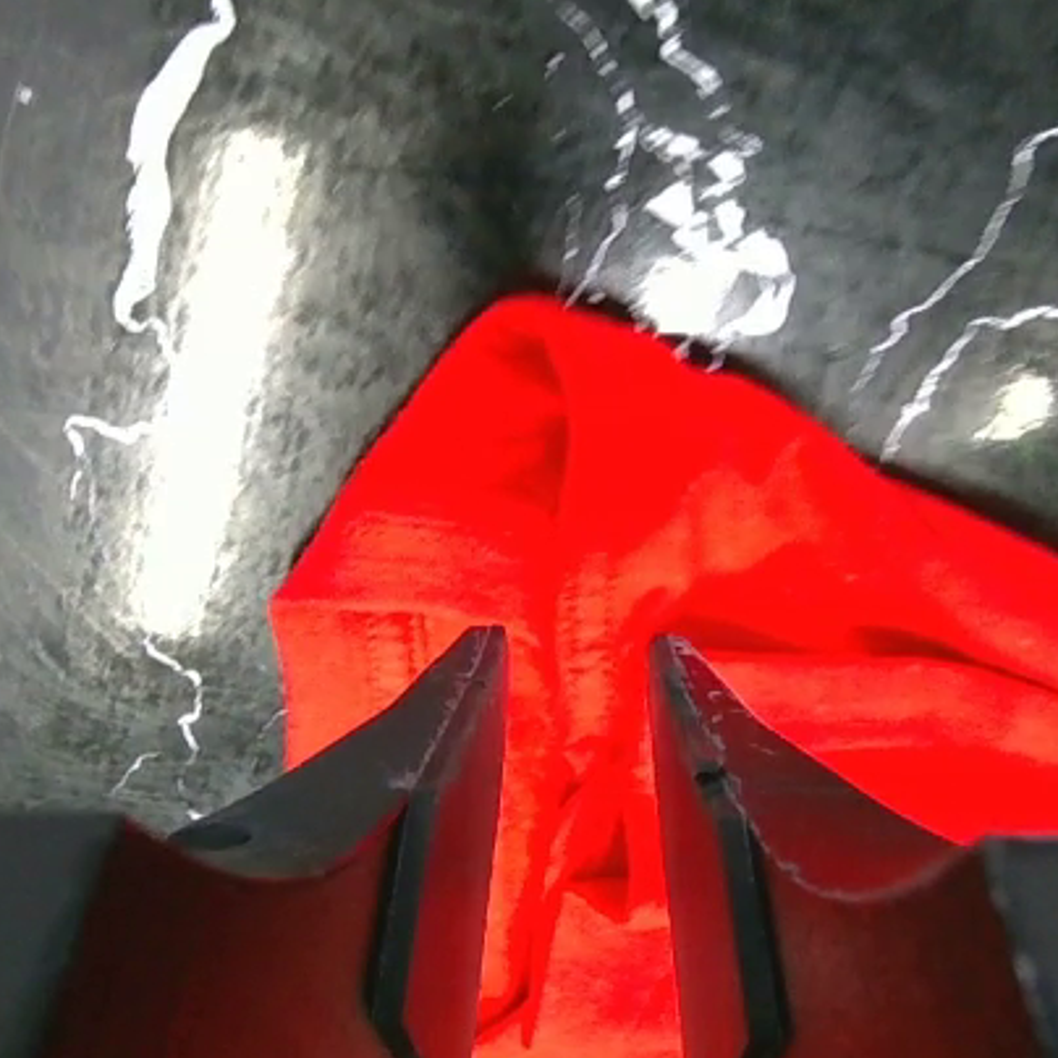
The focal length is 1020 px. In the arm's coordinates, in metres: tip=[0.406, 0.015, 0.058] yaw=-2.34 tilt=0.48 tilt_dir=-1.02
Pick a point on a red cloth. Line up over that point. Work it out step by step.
Red cloth: at (590, 493)
Going straight down, the gripper lands at: (559, 587)
Error right in the image ≈ 0.005 m
Error up in the image ≈ 0.016 m
Image right, in the arm's axes = (cos(yaw), sin(yaw)) = (cos(-2.34), sin(-2.34)) = (-0.696, -0.718)
Image up, in the arm's axes = (-sin(yaw), cos(yaw)) = (0.718, -0.696)
Move = error right * image right + error up * image up = 0.005 * (-0.696, -0.718) + 0.016 * (0.718, -0.696) = (0.008, -0.015) m
Goal = tip + move = (0.406, 0.015) + (0.008, -0.015) = (0.414, 0.000) m
Length of the move = sqrt(0.008^2 + (-0.015)^2) = 0.017 m
Lined up already (within 0.02 m)? 0.017 < 0.02, so yes
